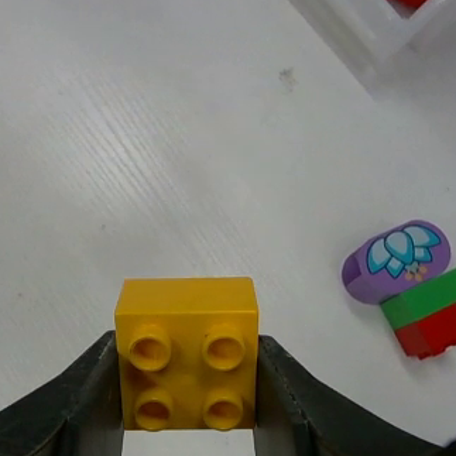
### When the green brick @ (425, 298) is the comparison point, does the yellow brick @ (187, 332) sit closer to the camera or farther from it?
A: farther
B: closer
B

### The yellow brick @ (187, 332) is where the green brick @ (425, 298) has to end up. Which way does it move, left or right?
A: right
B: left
B

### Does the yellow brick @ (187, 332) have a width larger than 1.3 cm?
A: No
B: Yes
B

